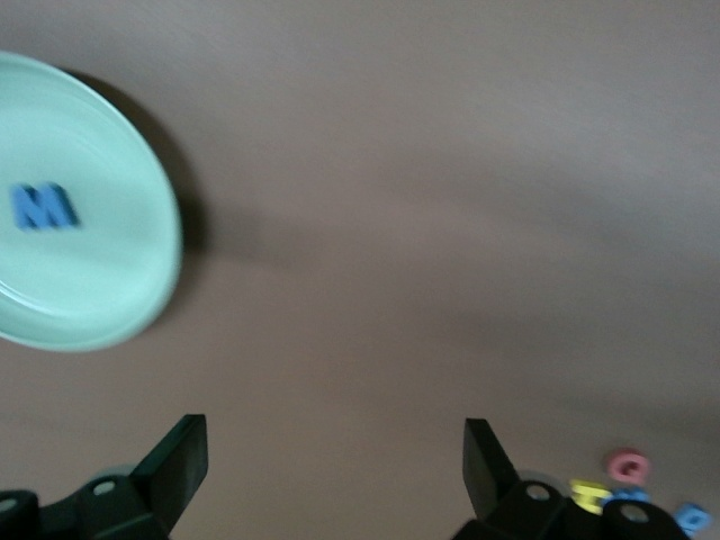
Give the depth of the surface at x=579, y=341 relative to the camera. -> 35.2 centimeters
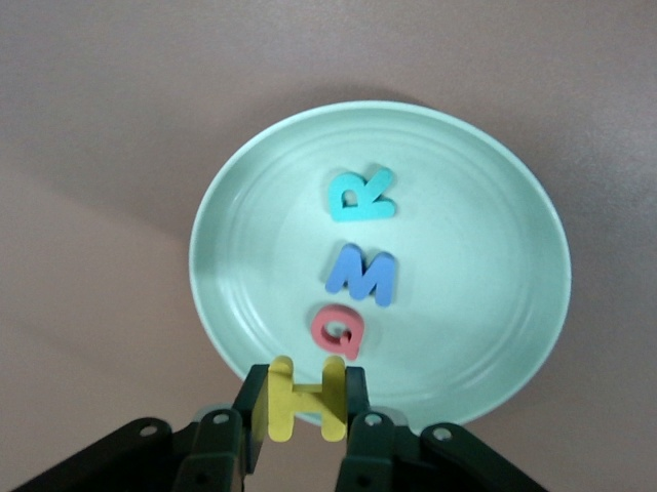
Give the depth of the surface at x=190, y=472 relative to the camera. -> 8.7 centimeters
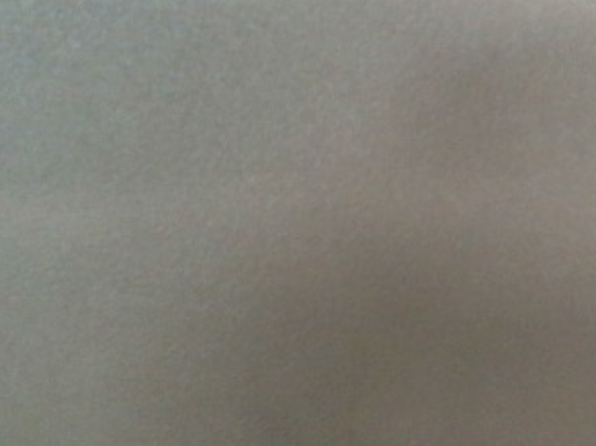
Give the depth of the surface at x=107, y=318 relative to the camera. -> 15.4 centimeters
